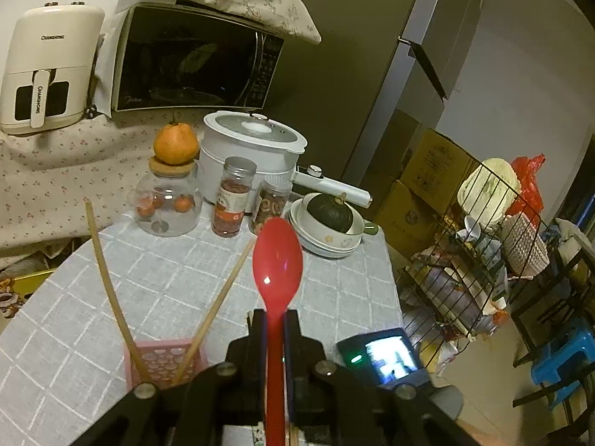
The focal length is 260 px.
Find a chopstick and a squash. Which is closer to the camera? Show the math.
Chopstick: pixel (141, 367), depth ≈ 19.5 cm
Squash: pixel (329, 210), depth ≈ 49.9 cm
Comparison: 19.5 < 49.9
Closer: chopstick
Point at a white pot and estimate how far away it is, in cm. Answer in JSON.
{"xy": [268, 143], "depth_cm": 45.7}
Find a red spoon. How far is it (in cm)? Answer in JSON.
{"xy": [277, 254], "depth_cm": 14.5}
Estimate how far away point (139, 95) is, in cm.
42.6
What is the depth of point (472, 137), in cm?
201.1
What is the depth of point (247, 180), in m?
0.433
